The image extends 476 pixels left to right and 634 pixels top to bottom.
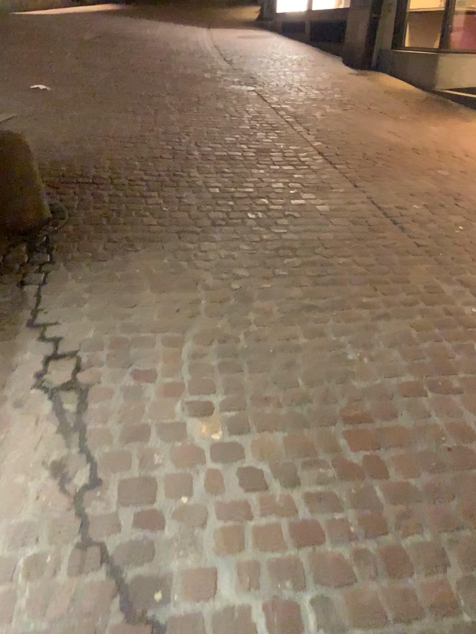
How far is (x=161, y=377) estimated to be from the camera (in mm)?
1996

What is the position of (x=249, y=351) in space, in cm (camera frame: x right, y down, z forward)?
(4, 13, 217)

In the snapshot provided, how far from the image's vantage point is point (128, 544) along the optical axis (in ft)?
4.66

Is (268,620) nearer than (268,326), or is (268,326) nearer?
(268,620)

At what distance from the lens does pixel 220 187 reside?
3702 millimetres

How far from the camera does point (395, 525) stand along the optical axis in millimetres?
1524

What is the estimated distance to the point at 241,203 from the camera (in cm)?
349

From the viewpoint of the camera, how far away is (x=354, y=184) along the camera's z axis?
396 cm

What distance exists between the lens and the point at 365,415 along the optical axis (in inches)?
74.7

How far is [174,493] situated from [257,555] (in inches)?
11.4

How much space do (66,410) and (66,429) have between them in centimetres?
9

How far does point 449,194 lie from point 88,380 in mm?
2952

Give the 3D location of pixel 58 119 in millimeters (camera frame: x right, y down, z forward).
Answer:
(-1543, -1699, 4860)

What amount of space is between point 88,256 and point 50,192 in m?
0.88

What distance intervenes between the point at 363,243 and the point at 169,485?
6.43ft

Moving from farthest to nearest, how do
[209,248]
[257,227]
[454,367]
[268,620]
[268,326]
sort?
1. [257,227]
2. [209,248]
3. [268,326]
4. [454,367]
5. [268,620]

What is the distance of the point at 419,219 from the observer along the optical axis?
3487 millimetres

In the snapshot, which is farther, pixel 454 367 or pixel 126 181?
pixel 126 181

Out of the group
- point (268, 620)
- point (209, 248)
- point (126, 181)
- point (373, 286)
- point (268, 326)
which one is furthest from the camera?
point (126, 181)

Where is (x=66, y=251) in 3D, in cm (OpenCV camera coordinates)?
(-84, -32, 278)

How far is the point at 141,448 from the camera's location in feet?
5.61

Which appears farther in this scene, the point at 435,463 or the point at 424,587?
the point at 435,463

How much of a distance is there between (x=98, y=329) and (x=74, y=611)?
1.14m
